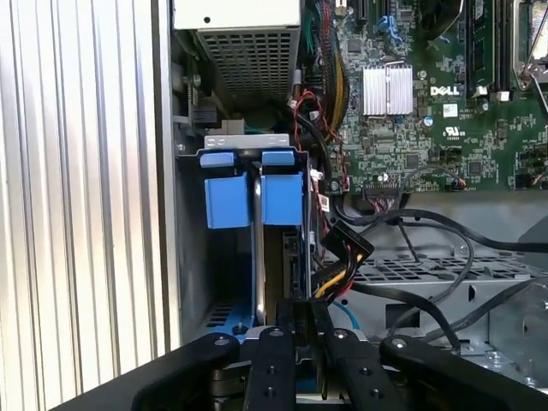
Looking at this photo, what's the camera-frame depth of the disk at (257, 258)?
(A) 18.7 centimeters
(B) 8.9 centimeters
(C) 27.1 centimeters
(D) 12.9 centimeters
(A) 18.7 centimeters
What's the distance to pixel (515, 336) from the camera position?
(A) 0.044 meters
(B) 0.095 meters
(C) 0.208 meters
(C) 0.208 meters
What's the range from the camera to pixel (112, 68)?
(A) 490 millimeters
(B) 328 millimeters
(B) 328 millimeters
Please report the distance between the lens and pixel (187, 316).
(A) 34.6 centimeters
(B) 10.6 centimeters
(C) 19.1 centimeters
(C) 19.1 centimeters
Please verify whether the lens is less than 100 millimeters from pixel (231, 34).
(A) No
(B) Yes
(A) No
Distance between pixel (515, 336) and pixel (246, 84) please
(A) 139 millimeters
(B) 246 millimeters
(B) 246 millimeters
